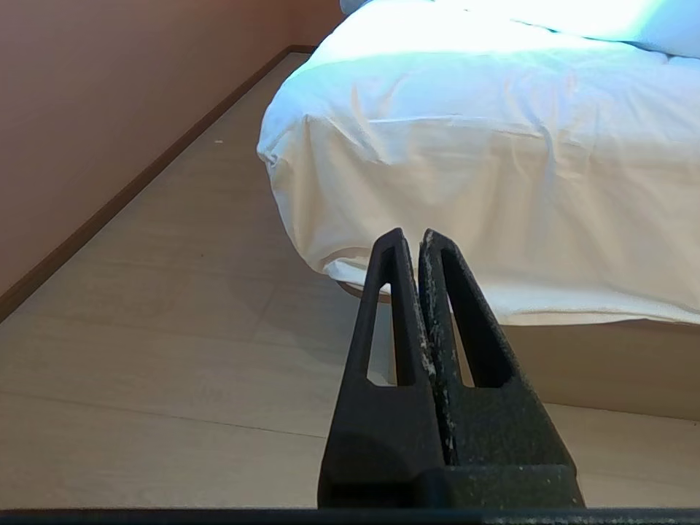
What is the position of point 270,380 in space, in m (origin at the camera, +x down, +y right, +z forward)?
(0.233, -0.155, 0.940)

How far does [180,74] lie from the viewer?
169.0 centimetres

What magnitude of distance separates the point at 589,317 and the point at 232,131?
159.7 cm

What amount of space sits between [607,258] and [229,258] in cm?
92.7

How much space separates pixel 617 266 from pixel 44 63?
1281 millimetres

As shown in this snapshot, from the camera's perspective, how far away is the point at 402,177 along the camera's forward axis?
59.0 cm

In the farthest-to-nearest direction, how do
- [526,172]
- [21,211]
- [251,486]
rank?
1. [21,211]
2. [251,486]
3. [526,172]

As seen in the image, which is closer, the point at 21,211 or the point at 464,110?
the point at 464,110

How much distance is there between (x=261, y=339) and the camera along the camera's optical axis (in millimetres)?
1022

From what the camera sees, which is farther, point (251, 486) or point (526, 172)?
point (251, 486)

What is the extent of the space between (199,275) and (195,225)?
0.227 meters

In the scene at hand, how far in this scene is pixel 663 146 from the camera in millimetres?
501

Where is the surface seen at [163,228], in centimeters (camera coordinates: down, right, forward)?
(-9.5, -52.3, 136.7)

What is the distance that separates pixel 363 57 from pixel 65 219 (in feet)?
3.203

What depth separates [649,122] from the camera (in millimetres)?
511

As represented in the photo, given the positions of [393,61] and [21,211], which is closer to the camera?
[393,61]

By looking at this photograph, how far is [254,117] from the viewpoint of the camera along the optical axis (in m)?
1.970

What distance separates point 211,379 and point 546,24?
0.893 meters

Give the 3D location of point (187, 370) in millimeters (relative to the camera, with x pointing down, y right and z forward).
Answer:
(216, -325, 971)

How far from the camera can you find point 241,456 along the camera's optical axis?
82.2 centimetres

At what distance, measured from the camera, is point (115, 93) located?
1383 millimetres

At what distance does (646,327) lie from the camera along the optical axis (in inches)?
23.65

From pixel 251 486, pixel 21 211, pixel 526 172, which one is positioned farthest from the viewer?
pixel 21 211
